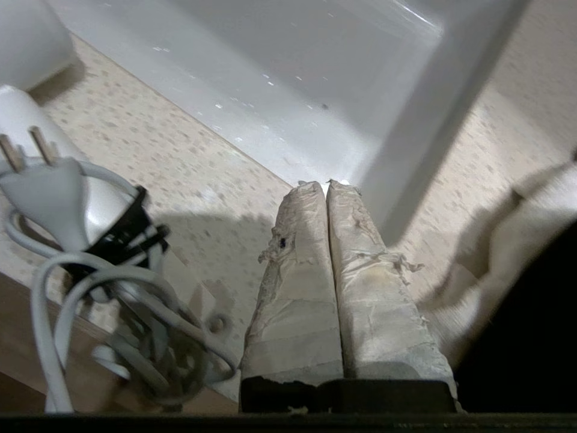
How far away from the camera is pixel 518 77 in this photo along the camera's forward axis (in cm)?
29.0

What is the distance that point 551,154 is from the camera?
0.29 m

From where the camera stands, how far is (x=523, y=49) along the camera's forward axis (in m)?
0.29

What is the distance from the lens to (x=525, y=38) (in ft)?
0.97
